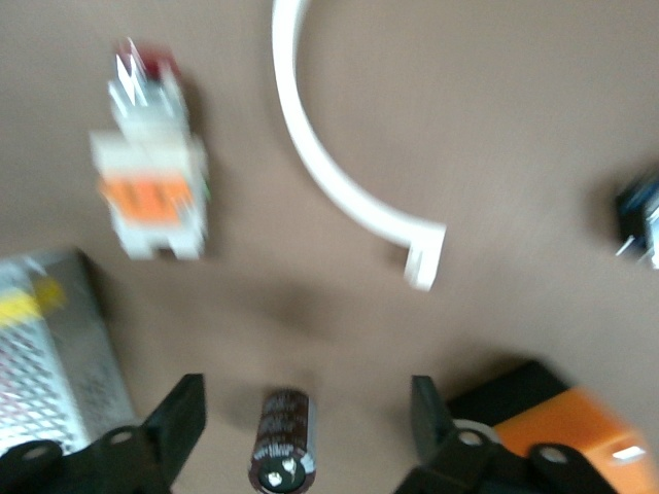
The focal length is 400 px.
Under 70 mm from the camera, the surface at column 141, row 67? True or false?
False
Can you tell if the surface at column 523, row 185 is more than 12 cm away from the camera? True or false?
True
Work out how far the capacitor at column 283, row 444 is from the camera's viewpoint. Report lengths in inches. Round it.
It's 7 in away.
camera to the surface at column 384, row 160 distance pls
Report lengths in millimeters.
Roughly 187 mm from the viewpoint.
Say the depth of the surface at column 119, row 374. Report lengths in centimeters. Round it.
Approximately 20 cm.
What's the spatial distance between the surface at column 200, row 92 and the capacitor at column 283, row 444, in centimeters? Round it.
Roughly 16 cm in a straight line.
